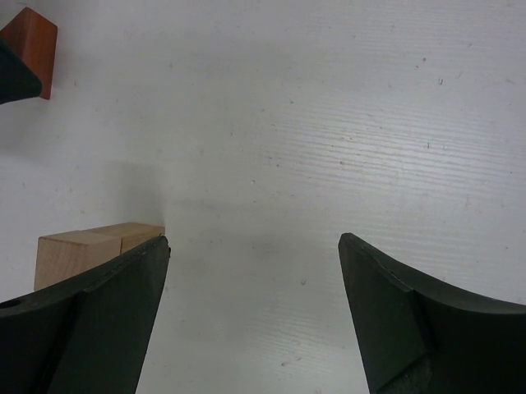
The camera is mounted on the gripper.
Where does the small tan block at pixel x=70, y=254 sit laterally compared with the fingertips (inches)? left: 3.7in
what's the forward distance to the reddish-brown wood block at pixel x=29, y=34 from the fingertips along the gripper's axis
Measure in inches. around 6.5in
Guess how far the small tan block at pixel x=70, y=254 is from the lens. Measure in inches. around 6.4in
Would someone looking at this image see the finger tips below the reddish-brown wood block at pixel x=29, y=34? yes
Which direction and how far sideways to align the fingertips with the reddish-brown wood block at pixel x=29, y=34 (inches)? left: 6.6in
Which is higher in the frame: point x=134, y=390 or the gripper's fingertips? the gripper's fingertips
